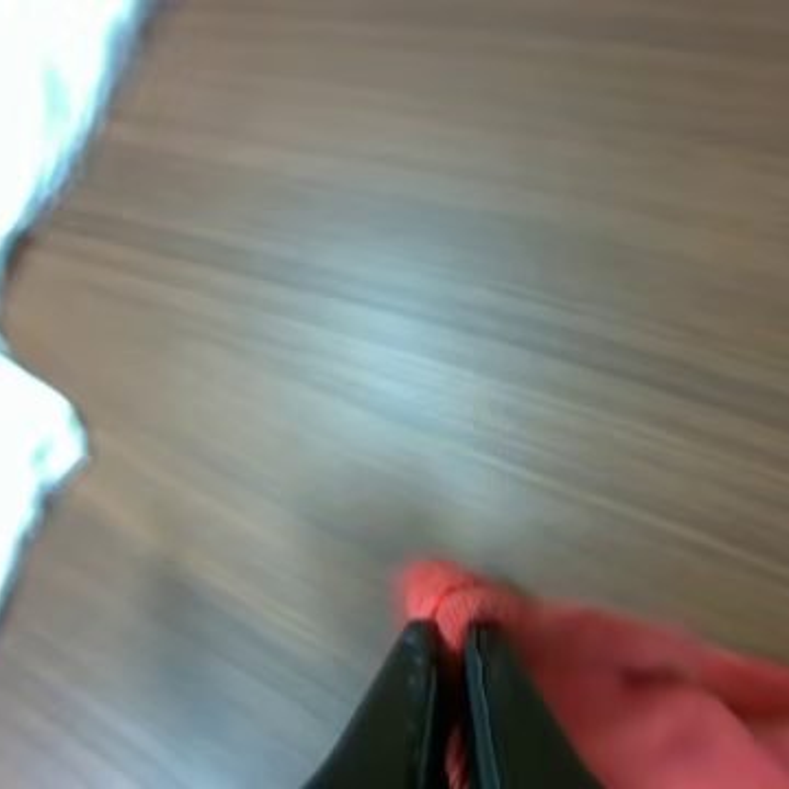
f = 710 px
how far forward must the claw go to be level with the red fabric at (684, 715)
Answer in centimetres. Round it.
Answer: It's 9 centimetres.
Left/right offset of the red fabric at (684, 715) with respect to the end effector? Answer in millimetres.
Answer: From here, 69 millimetres right.
